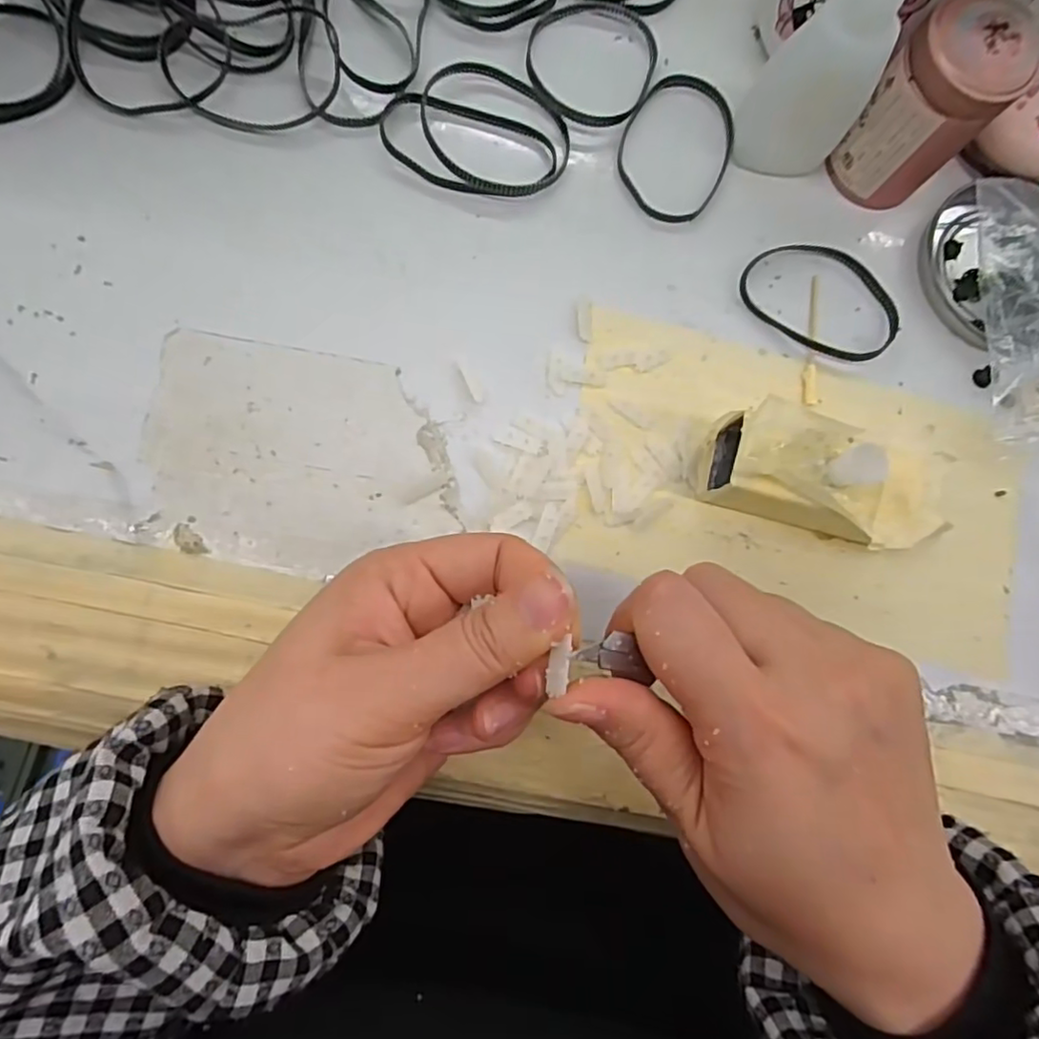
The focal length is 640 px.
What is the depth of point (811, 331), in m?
0.271
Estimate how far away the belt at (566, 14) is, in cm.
27.8
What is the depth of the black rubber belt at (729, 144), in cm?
27.7
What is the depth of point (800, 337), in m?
0.275
